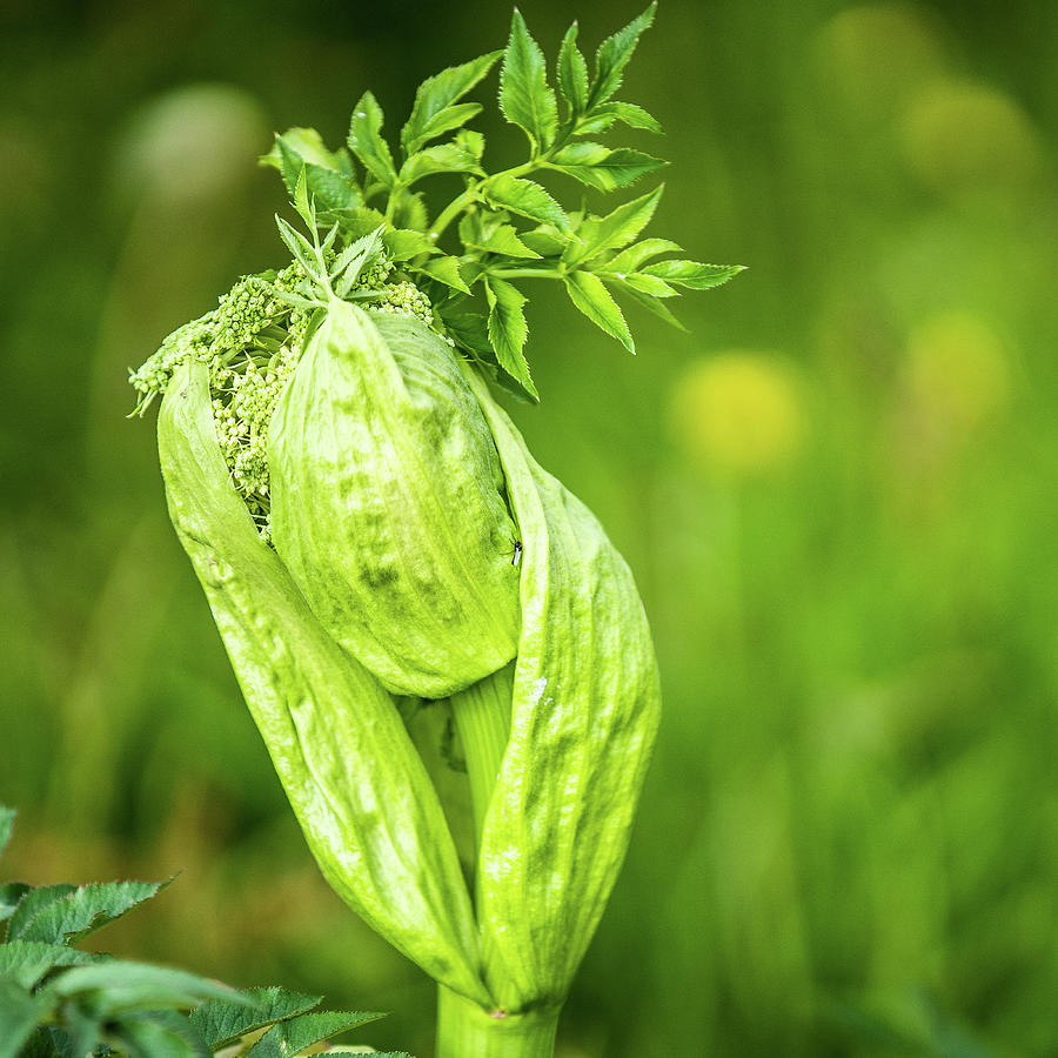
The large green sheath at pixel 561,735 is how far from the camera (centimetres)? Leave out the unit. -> 33.1
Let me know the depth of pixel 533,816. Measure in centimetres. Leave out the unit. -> 33.1
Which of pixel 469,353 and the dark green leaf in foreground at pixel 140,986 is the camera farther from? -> pixel 469,353
